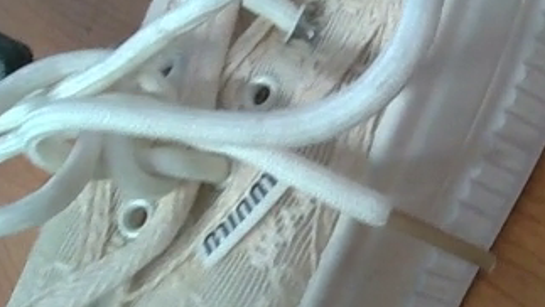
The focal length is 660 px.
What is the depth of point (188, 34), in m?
0.140
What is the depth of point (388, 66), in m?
0.098
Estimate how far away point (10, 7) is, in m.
0.345
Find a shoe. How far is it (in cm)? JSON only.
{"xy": [292, 167], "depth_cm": 10.8}
